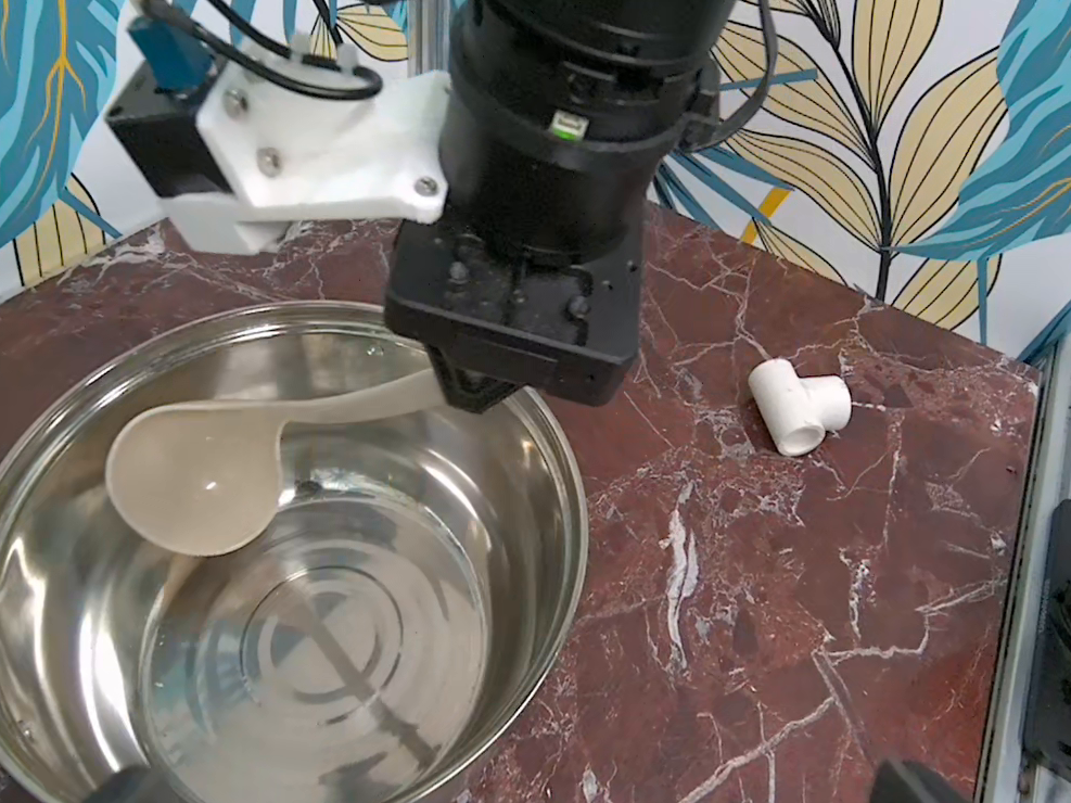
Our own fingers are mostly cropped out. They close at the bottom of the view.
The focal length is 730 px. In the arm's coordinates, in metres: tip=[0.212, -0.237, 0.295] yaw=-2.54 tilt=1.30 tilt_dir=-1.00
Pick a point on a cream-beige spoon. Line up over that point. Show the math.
Cream-beige spoon: at (198, 451)
Going straight down, the gripper lands: below the image
Gap right in the image ≈ -0.150 m
Gap up in the image ≈ 0.229 m
Image right, in the arm's axes = (cos(yaw), sin(yaw)) = (cos(-2.54), sin(-2.54)) = (-0.824, -0.566)
Image up, in the arm's axes = (-sin(yaw), cos(yaw)) = (0.566, -0.824)
Move = gap right * image right + gap up * image up = -0.150 * (-0.824, -0.566) + 0.229 * (0.566, -0.824) = (0.253, -0.104) m
New position = tip + move = (0.212, -0.237) + (0.253, -0.104) = (0.465, -0.341) m
Length of the move = sqrt(0.253^2 + (-0.104)^2) = 0.274 m
Lined up before moving (within 0.02 m)? 0.274 >= 0.02, so no
